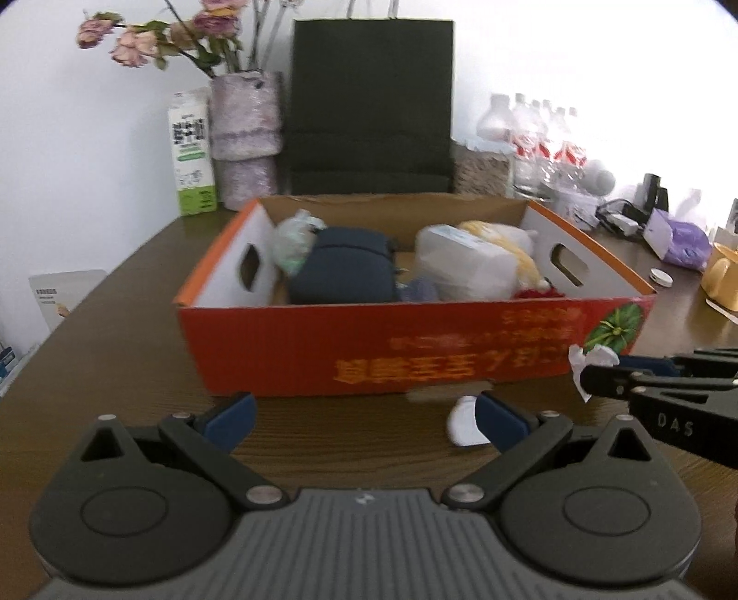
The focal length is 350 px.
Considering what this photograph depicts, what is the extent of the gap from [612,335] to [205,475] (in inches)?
10.13

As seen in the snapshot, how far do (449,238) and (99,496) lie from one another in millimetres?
265

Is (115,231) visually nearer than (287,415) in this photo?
No

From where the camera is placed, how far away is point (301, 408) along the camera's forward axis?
20.6 centimetres

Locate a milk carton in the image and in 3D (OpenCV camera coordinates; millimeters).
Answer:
(191,153), at (-303, -270, 499)

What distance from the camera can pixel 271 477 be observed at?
164 mm

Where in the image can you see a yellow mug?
[724, 281]

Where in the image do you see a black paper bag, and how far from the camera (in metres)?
[369, 106], 0.460 metres

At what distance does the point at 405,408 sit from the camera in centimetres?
20.7

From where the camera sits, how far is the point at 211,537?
0.043 meters

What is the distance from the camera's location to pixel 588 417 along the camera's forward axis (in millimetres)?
189

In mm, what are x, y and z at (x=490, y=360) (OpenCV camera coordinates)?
(77, 32, 202)

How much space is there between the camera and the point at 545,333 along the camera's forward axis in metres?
0.194

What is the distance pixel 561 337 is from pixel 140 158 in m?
0.804

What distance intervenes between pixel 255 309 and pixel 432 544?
0.473 feet

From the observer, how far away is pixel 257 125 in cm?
46.7

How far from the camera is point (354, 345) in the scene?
0.186 m

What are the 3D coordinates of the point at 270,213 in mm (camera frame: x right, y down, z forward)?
(-107, -107, 364)

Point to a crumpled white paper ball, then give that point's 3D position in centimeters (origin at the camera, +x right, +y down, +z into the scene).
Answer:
(592, 357), at (14.1, 3.1, 18.0)

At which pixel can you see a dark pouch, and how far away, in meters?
(343, 274), 0.223 meters

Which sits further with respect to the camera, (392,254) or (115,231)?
(115,231)

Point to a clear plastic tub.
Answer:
[466,267]

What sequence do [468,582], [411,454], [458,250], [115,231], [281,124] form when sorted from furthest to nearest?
1. [115,231]
2. [281,124]
3. [458,250]
4. [411,454]
5. [468,582]
